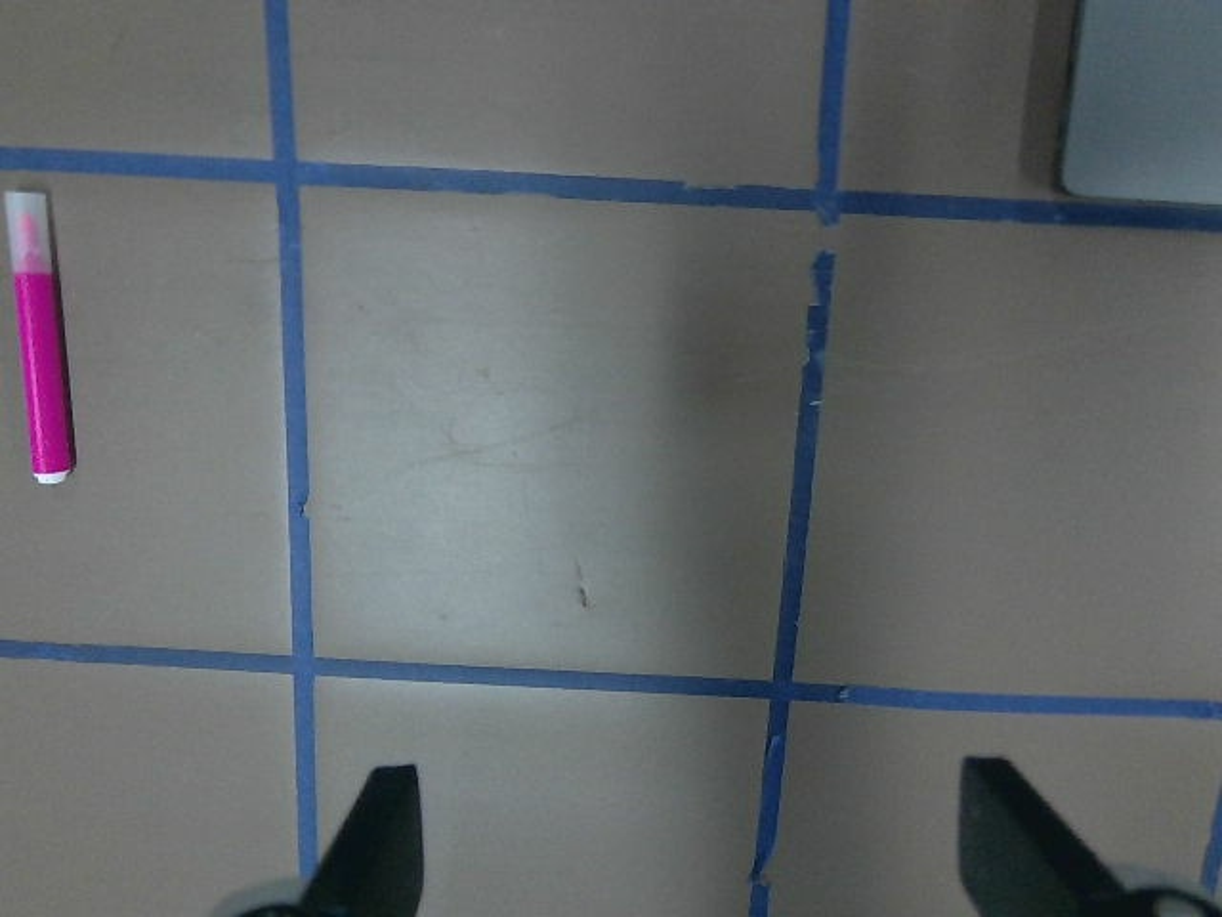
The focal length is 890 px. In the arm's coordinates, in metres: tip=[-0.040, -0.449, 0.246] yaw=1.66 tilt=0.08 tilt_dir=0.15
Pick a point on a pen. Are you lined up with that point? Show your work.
Pen: at (41, 323)
Spot straight below the gripper: (642, 471)
Offset right in the picture ≈ -0.272 m
Offset up in the picture ≈ 0.078 m
Picture right, in the arm's axes = (cos(yaw), sin(yaw)) = (cos(1.66), sin(1.66)) = (-0.089, 0.996)
Picture up, in the arm's axes = (-sin(yaw), cos(yaw)) = (-0.996, -0.089)
Move = offset right × picture right + offset up × picture up = -0.272 × (-0.089, 0.996) + 0.078 × (-0.996, -0.089) = (-0.053, -0.278) m
New position = tip + move = (-0.040, -0.449) + (-0.053, -0.278) = (-0.093, -0.727) m
Length of the move = √((-0.053)² + (-0.278)²) = 0.283 m
Lined up (within 0.02 m)? 0.283 ≥ 0.02, so no
